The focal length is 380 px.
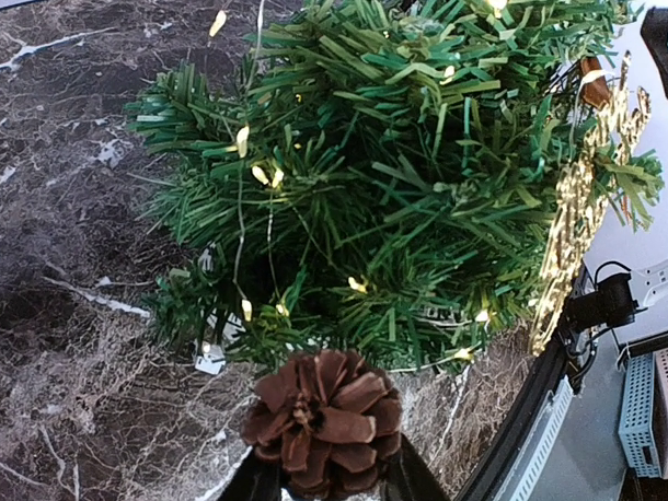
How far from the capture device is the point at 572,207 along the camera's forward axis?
0.246 feet

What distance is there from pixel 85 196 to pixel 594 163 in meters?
0.31

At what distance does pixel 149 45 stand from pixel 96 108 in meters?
0.11

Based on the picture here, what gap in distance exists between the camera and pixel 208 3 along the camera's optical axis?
39.8 centimetres

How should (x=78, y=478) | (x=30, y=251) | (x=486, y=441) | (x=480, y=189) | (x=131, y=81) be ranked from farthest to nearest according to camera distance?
(x=486, y=441), (x=131, y=81), (x=30, y=251), (x=78, y=478), (x=480, y=189)

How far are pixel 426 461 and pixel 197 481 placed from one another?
22.0 cm

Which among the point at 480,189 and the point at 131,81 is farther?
the point at 131,81

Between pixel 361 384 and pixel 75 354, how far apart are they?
0.722ft

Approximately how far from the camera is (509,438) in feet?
1.32

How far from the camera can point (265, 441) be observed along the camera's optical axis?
75 mm

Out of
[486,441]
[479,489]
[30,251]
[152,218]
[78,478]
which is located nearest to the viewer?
[78,478]

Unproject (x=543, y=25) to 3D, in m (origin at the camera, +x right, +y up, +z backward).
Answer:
(0.053, 0.057, -0.073)

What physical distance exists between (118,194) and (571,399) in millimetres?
692

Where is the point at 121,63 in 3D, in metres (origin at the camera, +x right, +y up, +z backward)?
(-0.210, 0.187, -0.301)

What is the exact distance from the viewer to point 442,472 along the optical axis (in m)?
0.33

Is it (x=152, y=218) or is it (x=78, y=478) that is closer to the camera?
(x=78, y=478)

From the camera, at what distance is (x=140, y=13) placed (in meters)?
0.33

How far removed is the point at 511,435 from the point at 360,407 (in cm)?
44.2

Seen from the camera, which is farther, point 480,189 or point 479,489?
point 479,489

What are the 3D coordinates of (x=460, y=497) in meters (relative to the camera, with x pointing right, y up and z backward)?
(0.138, -0.264, -0.328)

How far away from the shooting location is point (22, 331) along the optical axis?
18.8cm

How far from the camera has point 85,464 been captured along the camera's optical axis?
18.1cm

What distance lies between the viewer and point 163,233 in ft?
0.89
